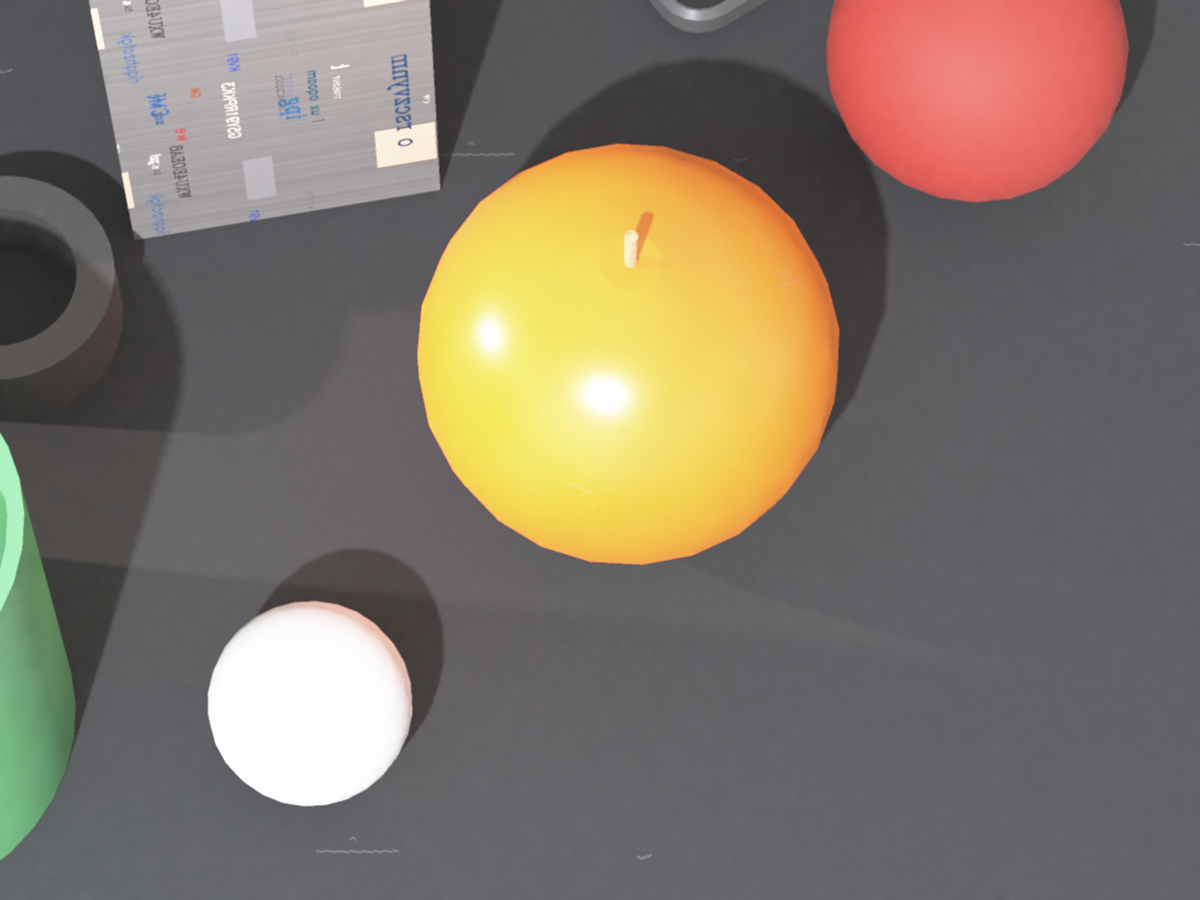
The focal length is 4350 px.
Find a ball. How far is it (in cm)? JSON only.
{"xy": [310, 703], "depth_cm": 83.1}
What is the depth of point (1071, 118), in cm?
88.6
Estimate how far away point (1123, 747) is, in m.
0.870
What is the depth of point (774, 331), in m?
0.834
